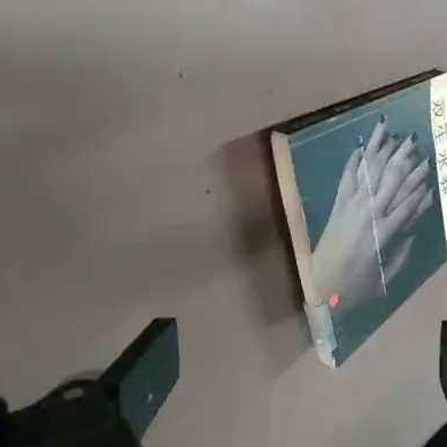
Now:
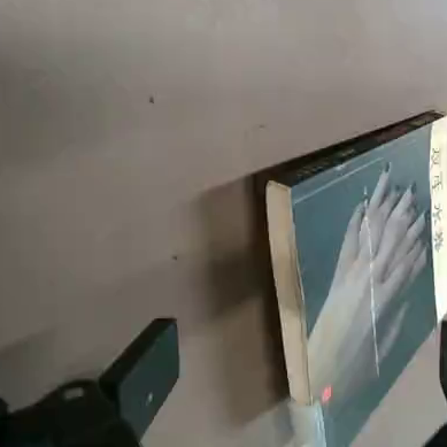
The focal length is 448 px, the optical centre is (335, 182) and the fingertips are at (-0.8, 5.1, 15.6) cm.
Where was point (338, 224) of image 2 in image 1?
[335, 166]
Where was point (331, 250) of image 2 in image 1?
[330, 187]
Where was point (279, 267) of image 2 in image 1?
[287, 199]
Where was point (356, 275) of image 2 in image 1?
[356, 208]
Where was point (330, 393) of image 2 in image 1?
[337, 300]
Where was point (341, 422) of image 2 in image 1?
[350, 326]
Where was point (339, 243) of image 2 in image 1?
[337, 180]
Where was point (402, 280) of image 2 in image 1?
[407, 216]
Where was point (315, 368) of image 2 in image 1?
[321, 279]
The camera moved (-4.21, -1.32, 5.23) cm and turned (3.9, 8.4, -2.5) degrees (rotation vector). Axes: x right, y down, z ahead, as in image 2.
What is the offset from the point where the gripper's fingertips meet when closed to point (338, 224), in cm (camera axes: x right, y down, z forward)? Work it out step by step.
Same point in image 1: (335, 166)
Lens distortion: small
Corrected for the turn = (335, 166) rotated by (-3.9, -8.4, 2.5) degrees = (269, 195)
Shift in x = 269 - 338 = -69 px
Pixels from centre = 269 - 335 = -66 px
Depth = (focal length * move right - pixels from centre * move ahead) / shift = (448 * (-4.21) - (-66) * 5.23) / (-69) = (-1886.08 - (-345.18)) / (-69) = -1540.9 / (-69) = 22.3 cm
Right of the camera = (x - centre x) * depth / focal length = (338 - 335) * 22.3 / 448 = 0.1 cm
Down from the camera = (y - centre y) * depth / focal length = (224 - 182) * 22.3 / 448 = 2.1 cm
Offset = (right, down, depth) - fingertips = (0.1, 2.1, 22.3) - (-0.8, 5.1, 15.6) = (0.9, -3.0, 6.7) cm
Between the fingers? no
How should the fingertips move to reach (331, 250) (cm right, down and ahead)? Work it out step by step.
Same point in image 1: (330, 187)
Lens distortion: small
Corrected for the turn = (330, 187) rotated by (-3.9, -8.4, 2.5) degrees = (263, 216)
Shift in x = 263 - 331 = -68 px
Pixels from centre = 263 - 335 = -72 px
Depth = (focal length * move right - pixels from centre * move ahead) / shift = (448 * (-4.21) - (-72) * 5.23) / (-68) = (-1886.08 - (-376.56)) / (-68) = -1509.52 / (-68) = 22.2 cm
Right of the camera = (x - centre x) * depth / focal length = (331 - 335) * 22.2 / 448 = -0.2 cm
Down from the camera = (y - centre y) * depth / focal length = (250 - 182) * 22.2 / 448 = 3.4 cm
Offset = (right, down, depth) - fingertips = (-0.2, 3.4, 22.2) - (-0.8, 5.1, 15.6) = (0.6, -1.7, 6.6) cm
Between the fingers? no
